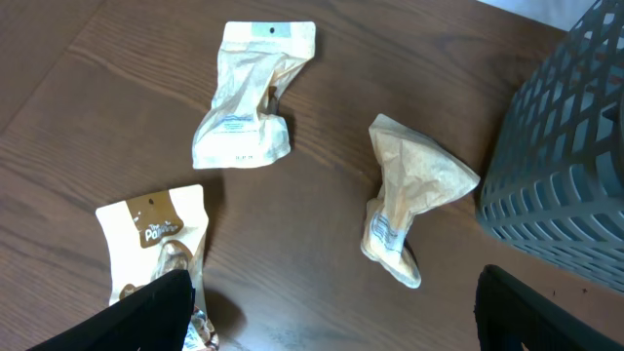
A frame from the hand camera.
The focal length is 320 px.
**Question:** Which is nearer in depth, the brown-labelled pouch at (157,234) or the surface at (559,226)?
**Answer:** surface at (559,226)

**Question:** Which is nearer in depth, the surface at (594,51) or the white pouch at (249,97)?
**Answer:** surface at (594,51)

**Question:** Which is nearer in depth, the surface at (63,87) or the surface at (456,317)?
**Answer:** surface at (456,317)

**Question:** Which is nearer in depth, the surface at (43,206) or the surface at (592,82)?
**Answer:** surface at (592,82)

**Question:** Depth of the surface at (175,204) from the viewer (millimetres)? Just the number.
**Answer:** 378

**Question:** How far apart, point to point, are the brown-labelled pouch at (157,234) and the white pouch at (249,97) (millimetres)? Just the number.
**Answer:** 206

